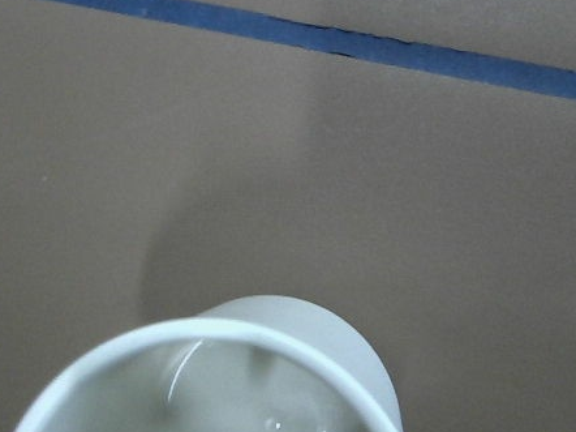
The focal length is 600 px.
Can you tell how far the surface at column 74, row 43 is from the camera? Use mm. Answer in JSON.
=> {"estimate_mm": 224}
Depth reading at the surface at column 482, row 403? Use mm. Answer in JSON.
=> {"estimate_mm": 203}
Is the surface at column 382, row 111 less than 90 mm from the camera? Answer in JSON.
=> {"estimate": false}
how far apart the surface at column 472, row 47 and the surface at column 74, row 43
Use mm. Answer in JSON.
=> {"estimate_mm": 145}
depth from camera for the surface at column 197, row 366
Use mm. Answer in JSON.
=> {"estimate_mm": 210}
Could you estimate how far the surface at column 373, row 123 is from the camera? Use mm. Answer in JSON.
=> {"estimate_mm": 209}
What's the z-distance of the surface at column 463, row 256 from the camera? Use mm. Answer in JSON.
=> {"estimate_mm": 204}
